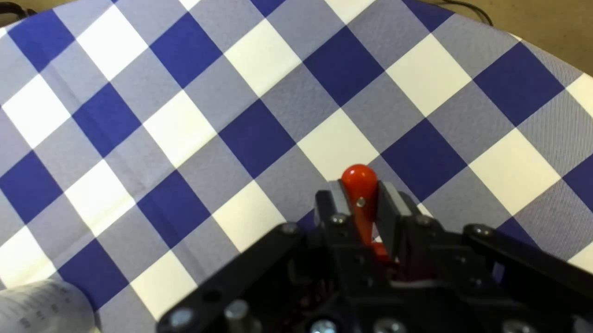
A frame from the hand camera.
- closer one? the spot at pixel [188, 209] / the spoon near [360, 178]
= spoon near [360, 178]
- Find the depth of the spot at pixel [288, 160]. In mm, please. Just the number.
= 248
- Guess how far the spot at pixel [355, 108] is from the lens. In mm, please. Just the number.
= 245
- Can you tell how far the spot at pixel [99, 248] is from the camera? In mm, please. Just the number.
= 259
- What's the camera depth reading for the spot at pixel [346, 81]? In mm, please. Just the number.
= 247
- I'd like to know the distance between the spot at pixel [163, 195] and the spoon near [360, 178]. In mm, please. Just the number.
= 159
